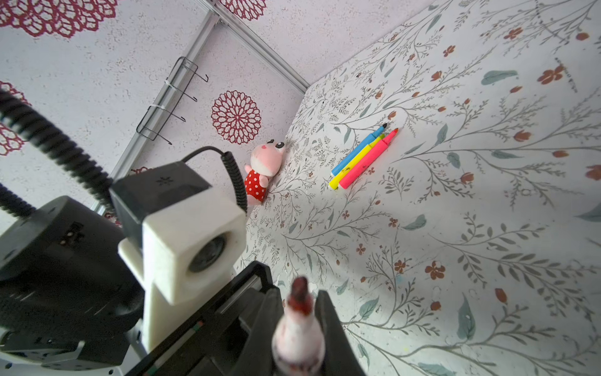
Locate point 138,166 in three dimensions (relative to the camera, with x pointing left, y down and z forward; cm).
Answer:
(46.0, -4.4, 60.1)

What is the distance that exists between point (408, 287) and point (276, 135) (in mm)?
679

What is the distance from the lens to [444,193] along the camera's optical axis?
22.6 cm

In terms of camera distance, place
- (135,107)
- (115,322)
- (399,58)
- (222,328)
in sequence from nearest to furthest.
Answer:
(222,328) < (115,322) < (399,58) < (135,107)

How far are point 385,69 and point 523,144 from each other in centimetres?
29.6

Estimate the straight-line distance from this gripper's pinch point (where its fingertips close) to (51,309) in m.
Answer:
0.138

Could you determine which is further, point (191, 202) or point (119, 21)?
point (119, 21)

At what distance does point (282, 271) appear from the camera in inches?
15.90

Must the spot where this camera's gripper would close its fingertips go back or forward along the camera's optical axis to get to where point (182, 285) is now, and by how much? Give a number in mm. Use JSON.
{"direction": "back", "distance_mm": 21}

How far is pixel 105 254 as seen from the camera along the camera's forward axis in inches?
5.25

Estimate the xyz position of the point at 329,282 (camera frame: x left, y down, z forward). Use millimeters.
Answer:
(-44, 134, 302)

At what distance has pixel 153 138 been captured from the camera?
594 mm

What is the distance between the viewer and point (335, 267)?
30.6 cm

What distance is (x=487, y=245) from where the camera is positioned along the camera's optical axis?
7.08 inches

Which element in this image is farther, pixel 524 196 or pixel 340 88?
pixel 340 88

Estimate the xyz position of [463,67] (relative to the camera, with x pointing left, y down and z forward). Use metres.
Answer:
(-0.217, -0.142, 0.276)

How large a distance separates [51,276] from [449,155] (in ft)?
1.114

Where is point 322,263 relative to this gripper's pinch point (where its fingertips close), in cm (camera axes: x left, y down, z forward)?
(-3.8, 6.8, 23.5)

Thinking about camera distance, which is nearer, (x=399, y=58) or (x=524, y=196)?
(x=524, y=196)

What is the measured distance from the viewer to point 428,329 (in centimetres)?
18.8

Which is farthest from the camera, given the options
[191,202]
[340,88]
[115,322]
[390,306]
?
[340,88]

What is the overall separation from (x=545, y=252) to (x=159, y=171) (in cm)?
25.2

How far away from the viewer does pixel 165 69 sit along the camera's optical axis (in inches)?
24.38

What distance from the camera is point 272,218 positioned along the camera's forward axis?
54.2 centimetres

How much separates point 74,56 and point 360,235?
2.554 ft

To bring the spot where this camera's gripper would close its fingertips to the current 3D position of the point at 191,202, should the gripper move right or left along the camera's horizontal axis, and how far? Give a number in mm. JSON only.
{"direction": "left", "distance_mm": 40}

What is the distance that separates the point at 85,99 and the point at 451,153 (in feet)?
2.626
